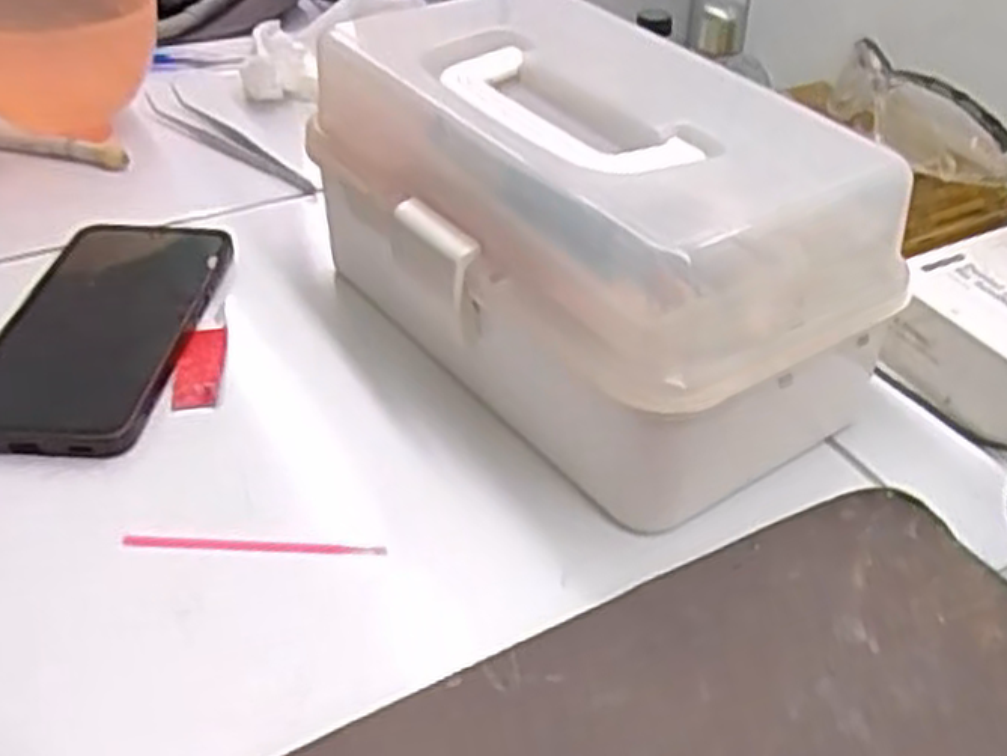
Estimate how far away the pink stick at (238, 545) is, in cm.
40.7
